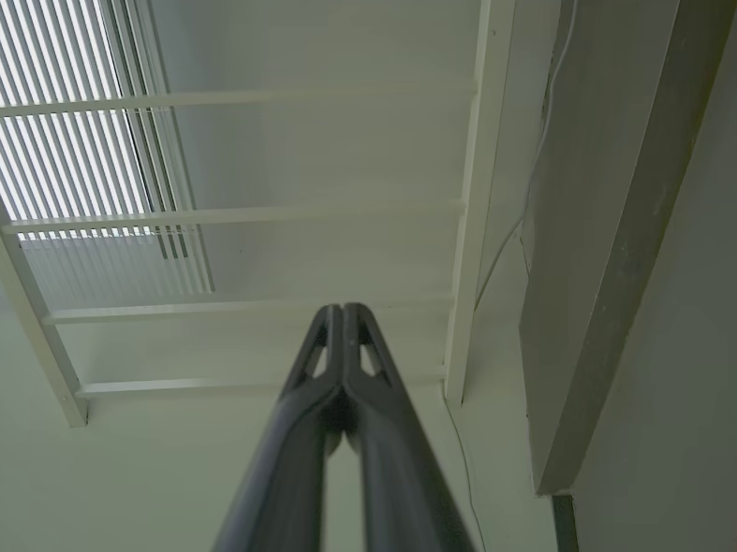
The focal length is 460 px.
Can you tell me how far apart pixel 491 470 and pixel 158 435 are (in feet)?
2.33

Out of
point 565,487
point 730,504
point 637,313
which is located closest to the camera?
point 730,504

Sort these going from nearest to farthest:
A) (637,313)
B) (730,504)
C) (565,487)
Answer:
(730,504)
(637,313)
(565,487)

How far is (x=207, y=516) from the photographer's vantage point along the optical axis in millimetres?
909

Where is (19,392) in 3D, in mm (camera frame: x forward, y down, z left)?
(965, 267, 795)

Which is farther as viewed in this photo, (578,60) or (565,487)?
(565,487)

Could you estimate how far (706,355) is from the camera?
23.89 inches

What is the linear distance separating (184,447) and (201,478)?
75 millimetres

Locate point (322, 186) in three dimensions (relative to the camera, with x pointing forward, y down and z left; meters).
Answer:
(0.969, -0.190, 0.097)

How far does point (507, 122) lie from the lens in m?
0.91

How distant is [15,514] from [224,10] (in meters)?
1.09

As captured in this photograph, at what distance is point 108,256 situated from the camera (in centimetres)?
95.4

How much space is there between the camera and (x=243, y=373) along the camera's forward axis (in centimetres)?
98.4

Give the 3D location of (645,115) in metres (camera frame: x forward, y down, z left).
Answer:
(0.591, -0.199, -0.342)

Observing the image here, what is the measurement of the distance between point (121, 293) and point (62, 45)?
52.1 cm

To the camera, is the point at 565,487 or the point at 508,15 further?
the point at 565,487

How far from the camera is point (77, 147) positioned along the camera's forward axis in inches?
28.77

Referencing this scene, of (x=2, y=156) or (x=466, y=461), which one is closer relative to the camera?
(x=2, y=156)

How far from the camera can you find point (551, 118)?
845 mm

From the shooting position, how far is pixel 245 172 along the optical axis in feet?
3.06

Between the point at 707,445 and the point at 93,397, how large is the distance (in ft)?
3.60

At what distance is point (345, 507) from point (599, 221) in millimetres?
720

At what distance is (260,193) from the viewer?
0.96m
